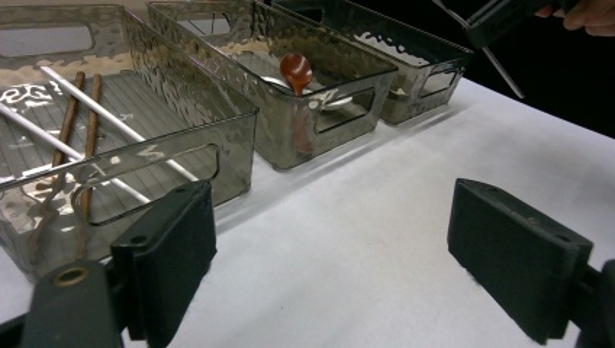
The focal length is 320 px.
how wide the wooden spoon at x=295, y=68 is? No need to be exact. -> 3 centimeters
